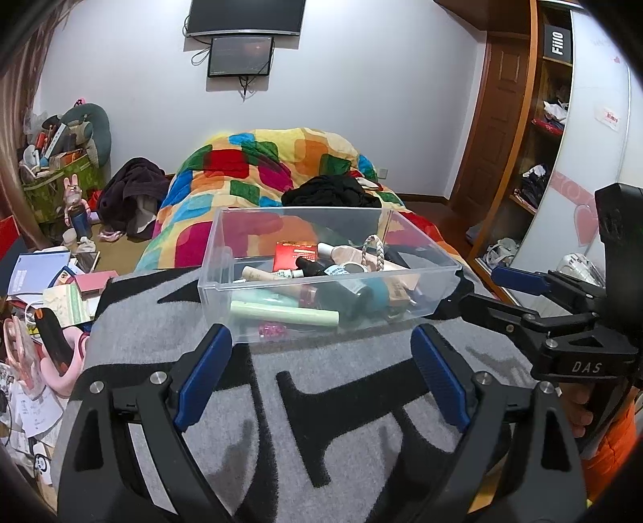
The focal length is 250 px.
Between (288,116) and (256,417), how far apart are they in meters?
1.780

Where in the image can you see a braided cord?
(374,252)

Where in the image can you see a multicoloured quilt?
[261,169]

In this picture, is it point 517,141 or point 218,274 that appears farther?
point 517,141

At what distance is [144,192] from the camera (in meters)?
0.692

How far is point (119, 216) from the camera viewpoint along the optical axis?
69.5cm

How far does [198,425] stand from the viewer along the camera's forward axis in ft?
0.449

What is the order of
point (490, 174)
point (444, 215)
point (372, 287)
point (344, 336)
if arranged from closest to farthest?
point (372, 287) < point (344, 336) < point (490, 174) < point (444, 215)

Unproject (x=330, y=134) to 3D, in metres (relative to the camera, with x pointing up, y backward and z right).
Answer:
(0.530, -0.949, 0.036)

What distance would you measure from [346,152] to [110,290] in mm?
956

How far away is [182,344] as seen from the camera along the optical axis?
0.646ft

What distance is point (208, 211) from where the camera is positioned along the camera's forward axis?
0.576 m

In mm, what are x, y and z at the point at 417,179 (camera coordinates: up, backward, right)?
(792, -2212, 941)

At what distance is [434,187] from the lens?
233.8 cm

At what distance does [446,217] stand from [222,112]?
2110 mm

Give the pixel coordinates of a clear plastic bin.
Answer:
[241,322]

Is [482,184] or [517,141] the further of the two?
[482,184]

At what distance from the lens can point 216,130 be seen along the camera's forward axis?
1.420 m

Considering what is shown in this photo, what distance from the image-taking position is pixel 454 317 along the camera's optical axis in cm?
27.9

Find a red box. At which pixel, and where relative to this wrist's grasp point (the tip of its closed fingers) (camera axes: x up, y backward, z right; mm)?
[296, 256], offset (40, -176, -31)

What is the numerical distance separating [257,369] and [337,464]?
10.5 cm

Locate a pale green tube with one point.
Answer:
(283, 314)
